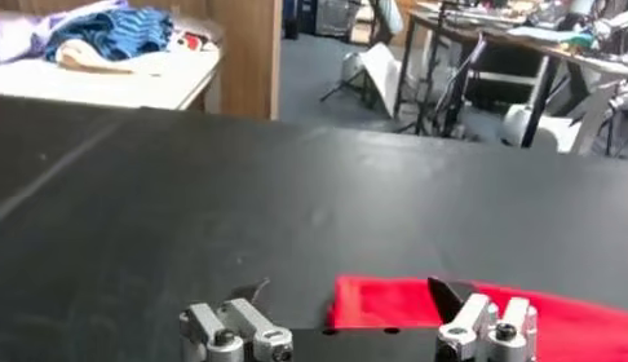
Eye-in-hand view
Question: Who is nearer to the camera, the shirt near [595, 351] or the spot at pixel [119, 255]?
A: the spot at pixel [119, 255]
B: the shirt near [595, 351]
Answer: B

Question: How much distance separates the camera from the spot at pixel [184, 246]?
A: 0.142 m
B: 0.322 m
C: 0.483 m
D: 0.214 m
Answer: B

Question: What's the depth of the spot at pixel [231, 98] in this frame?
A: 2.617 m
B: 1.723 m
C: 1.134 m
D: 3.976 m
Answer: C

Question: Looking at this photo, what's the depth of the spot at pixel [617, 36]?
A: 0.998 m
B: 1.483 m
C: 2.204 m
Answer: C

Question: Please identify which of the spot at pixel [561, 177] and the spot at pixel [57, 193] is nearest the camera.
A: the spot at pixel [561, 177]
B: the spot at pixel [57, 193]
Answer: B

